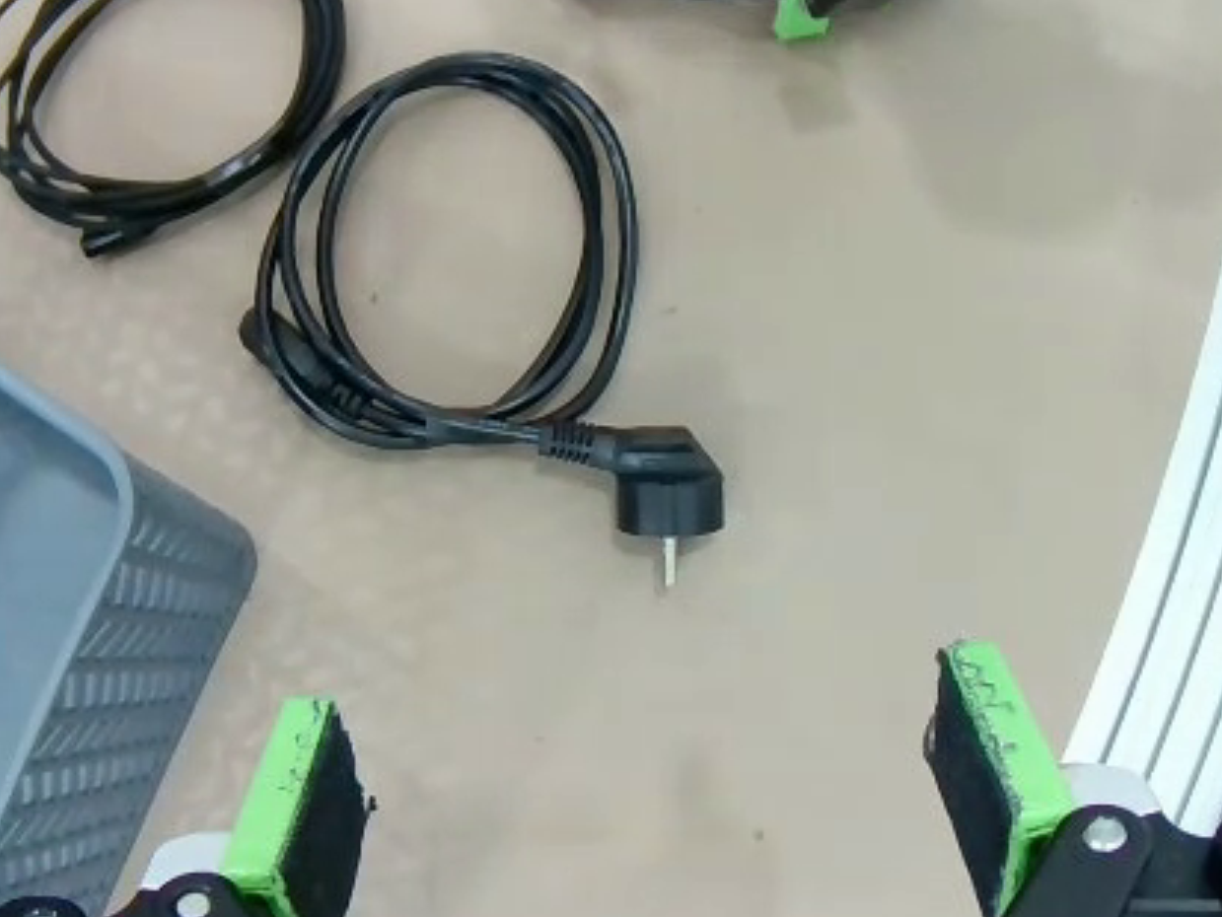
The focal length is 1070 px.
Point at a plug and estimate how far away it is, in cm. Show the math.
Location: (667, 501)
Endpoints: (616, 502), (689, 433)
Span in pixels = √((689 - 616)² + (502 - 433)²) = 100 px
Actual span ≈ 3.5 cm
Distance from the camera = focal length × actual span / span in pixels = 1070 × 3.5 / 100 = 37.5 cm
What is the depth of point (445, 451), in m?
0.395
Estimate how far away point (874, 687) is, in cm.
37.2
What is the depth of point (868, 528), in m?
0.387
